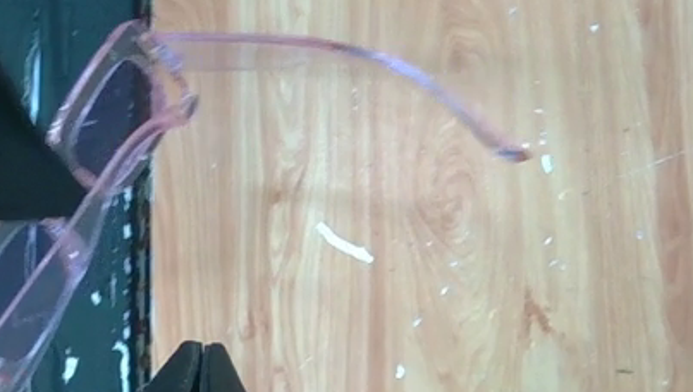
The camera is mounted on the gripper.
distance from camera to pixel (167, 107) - 287 mm
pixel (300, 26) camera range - 420 mm
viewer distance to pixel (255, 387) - 388 mm
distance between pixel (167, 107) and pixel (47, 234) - 69 mm
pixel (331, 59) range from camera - 414 mm
